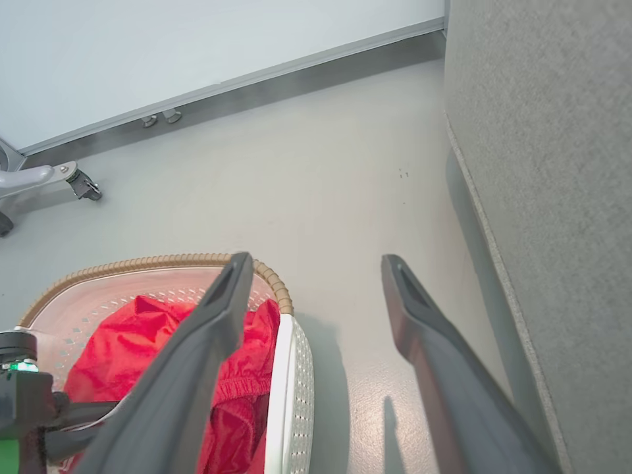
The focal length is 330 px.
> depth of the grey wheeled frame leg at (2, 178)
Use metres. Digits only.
0.596
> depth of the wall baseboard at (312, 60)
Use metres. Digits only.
0.568
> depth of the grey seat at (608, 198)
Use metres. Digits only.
0.123
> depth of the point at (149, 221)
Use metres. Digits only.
0.564
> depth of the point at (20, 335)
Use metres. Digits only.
0.248
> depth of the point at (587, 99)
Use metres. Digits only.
0.129
